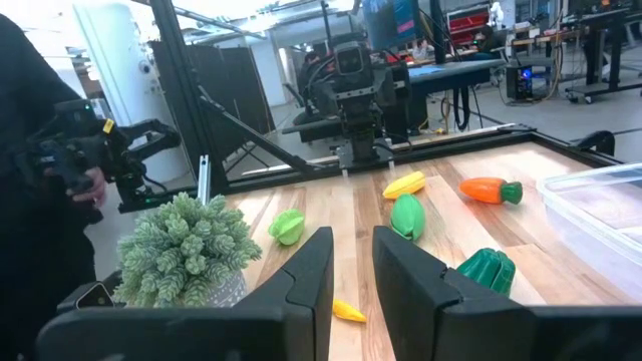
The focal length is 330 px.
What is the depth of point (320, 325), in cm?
6.9
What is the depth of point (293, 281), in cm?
6.8
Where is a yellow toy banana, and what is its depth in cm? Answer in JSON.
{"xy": [344, 311], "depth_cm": 33.5}
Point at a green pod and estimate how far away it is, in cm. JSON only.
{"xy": [408, 215], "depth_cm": 44.5}
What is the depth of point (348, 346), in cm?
30.3
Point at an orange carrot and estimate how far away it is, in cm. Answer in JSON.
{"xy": [489, 190], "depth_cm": 48.3}
